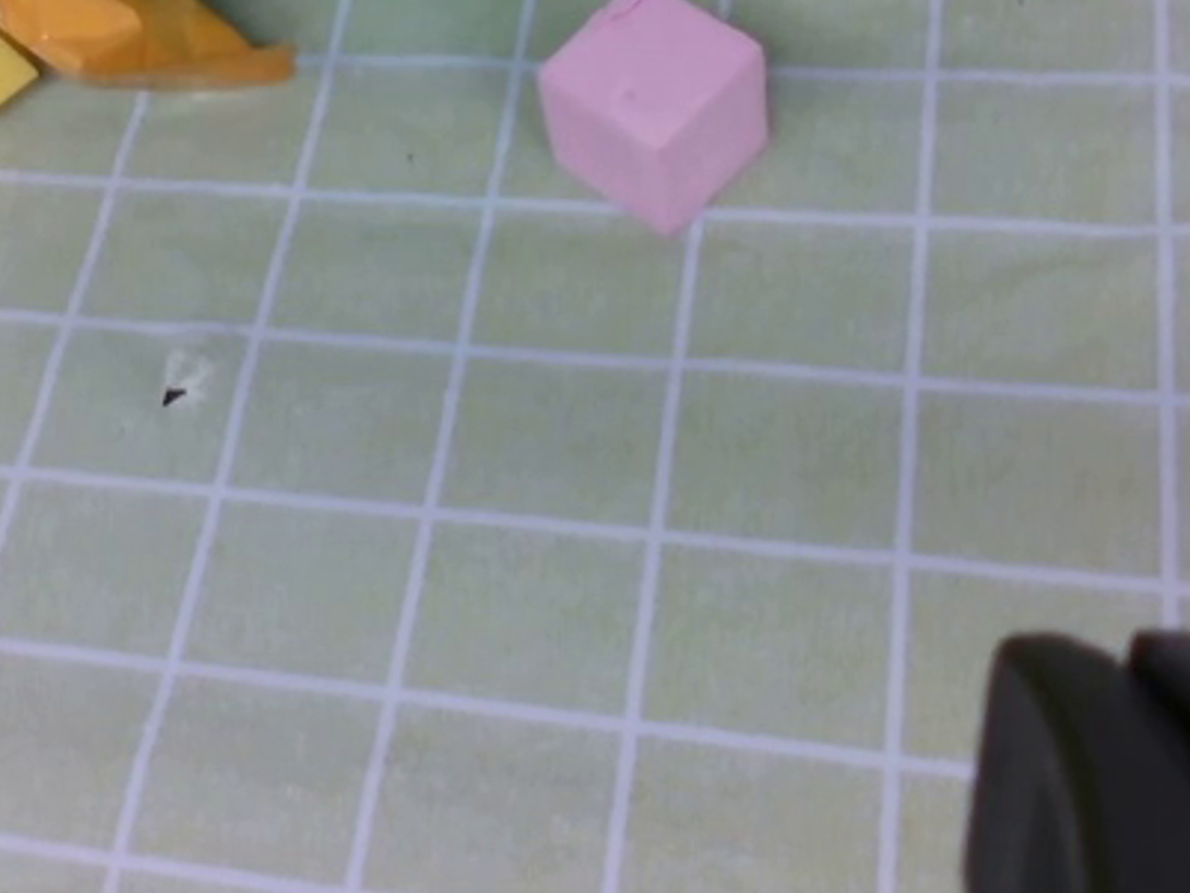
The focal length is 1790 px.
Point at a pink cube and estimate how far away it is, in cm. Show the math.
Location: (645, 102)
Edges: (582, 180), (732, 23)
Apparent size = sqrt((732 - 582)^2 + (180 - 23)^2) = 217 px
Real size: about 4.9 cm
Distance from the camera = focal length * real size / apparent size = 1790 * 4.9 / 217 = 40.4 cm
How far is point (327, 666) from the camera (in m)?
0.365
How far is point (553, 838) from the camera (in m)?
0.337
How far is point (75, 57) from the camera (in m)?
0.404
